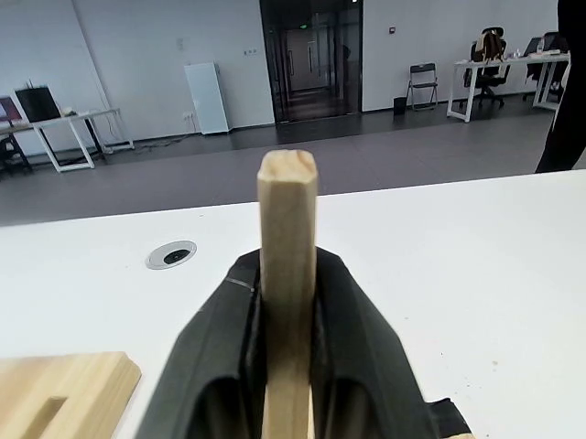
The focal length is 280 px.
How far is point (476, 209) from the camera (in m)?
0.342
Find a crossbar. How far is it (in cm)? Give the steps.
Pixel: (286, 210)
Endpoints: (261, 294), (314, 294)
Apparent size = 314 - 261 = 53 px
Actual size ≈ 1.3 cm
Distance from the camera = focal length * actual size / apparent size = 280 * 1.3 / 53 = 6.9 cm
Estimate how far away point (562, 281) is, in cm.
22.6
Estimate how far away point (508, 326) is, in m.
0.197
